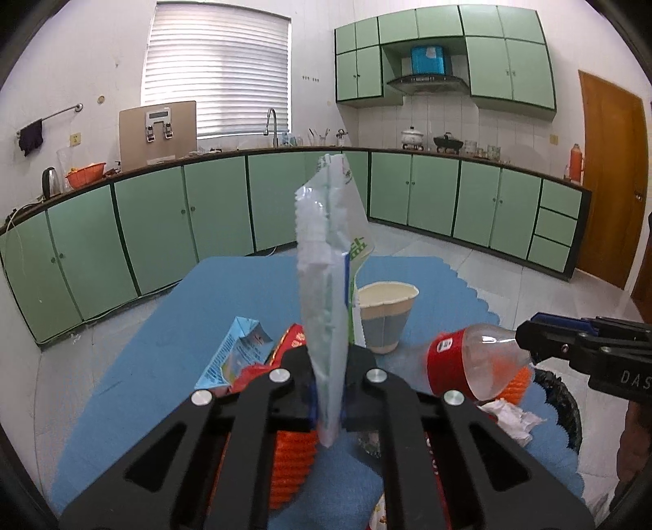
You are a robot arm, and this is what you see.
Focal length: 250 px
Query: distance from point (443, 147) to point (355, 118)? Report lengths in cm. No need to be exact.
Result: 131 centimetres
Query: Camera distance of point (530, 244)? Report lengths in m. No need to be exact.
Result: 1.55 metres
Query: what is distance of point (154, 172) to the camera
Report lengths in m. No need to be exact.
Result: 1.06 metres
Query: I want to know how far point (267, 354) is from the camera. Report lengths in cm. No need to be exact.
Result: 28 centimetres
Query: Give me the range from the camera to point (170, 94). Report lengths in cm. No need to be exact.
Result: 128 centimetres
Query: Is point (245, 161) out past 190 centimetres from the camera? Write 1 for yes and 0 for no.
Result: 0
